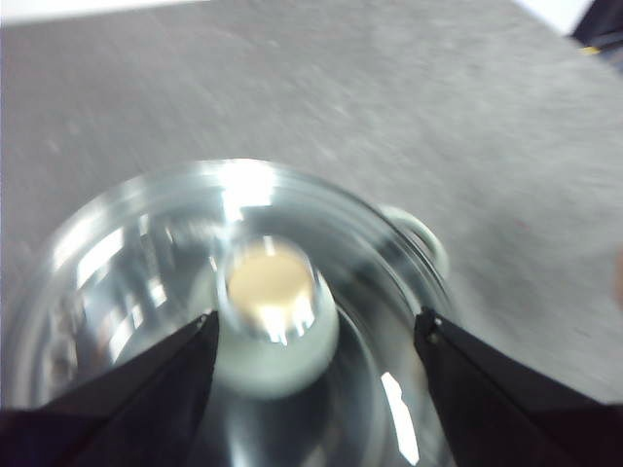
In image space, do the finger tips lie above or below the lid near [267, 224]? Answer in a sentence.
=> The finger tips appear below the lid near [267, 224] in the image.
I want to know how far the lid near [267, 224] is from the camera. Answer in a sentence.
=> The camera sees the lid near [267, 224] at a depth of 309 mm.
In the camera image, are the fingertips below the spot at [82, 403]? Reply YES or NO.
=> NO.
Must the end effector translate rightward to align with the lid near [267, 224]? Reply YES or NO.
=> NO
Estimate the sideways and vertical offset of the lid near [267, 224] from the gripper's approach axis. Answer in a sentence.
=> It's 36 mm to the left and 30 mm down in the gripper's frame.
